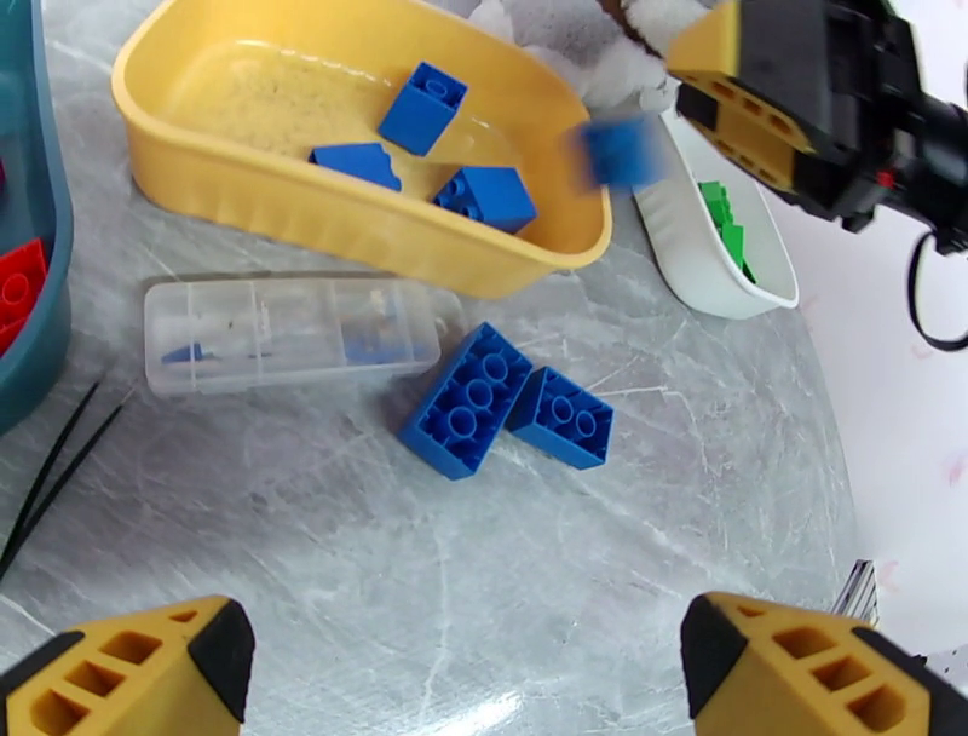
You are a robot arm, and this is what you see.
**how far sideways is the larger blue brick @ (451, 430) from the tool tip
(Unit: m)**
0.009 m left.

**Move the jaws to point at the yellow tub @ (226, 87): how far each way? (Unit: m)**
0.134 m left and 0.126 m up.

**Is the gripper lined up with the small blue brick @ (555, 418) to within 0.03 m? Write 1 for yes and 0 for no.**
0

